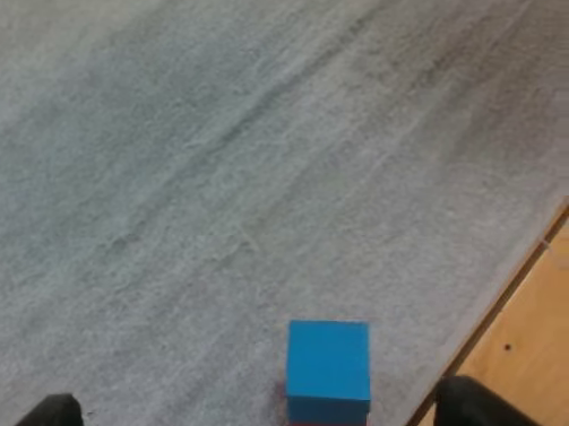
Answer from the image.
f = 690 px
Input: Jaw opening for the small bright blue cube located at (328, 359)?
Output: roughly 3.7 centimetres
